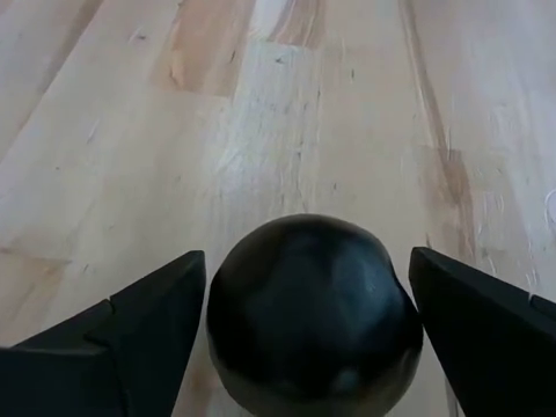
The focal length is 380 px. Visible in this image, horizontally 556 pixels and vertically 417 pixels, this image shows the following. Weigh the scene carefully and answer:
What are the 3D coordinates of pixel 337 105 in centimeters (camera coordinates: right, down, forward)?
(3.0, -5.1, 18.6)

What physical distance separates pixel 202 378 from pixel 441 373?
77 millimetres

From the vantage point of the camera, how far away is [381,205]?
15.6 centimetres

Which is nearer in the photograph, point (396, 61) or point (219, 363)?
point (219, 363)

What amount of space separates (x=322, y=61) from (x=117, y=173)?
122 mm

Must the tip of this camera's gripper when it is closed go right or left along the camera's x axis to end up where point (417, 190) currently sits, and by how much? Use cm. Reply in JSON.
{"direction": "right", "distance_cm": 4.9}

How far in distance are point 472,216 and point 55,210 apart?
0.166m

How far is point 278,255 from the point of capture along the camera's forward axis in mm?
91

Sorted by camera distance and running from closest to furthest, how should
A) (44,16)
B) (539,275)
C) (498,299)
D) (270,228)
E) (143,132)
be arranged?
(498,299), (270,228), (539,275), (143,132), (44,16)

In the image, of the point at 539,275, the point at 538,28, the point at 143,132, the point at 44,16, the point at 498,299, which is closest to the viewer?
the point at 498,299

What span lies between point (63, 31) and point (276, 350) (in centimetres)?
20.7

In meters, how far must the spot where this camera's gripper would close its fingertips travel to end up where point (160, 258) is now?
0.059

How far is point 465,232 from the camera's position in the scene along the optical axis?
152 mm

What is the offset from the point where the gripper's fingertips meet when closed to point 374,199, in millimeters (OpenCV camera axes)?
(29, -21, 48)

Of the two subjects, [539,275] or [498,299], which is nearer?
[498,299]

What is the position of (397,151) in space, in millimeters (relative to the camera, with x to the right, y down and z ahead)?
(55, -26, 173)

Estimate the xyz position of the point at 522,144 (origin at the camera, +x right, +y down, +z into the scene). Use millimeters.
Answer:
(120, -32, 182)

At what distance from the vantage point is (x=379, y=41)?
0.717 feet

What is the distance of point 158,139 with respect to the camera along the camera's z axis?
0.165 m

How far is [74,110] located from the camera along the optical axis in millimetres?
170

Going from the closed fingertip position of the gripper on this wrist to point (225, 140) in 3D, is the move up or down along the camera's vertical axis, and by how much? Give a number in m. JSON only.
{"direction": "up", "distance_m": 0.048}

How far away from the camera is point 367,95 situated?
19.2 centimetres

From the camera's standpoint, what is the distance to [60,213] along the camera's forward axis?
14.1cm

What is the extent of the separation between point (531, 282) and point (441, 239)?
3.6cm

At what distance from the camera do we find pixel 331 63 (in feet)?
0.667

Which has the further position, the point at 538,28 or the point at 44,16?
the point at 538,28

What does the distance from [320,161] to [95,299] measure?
0.102 m
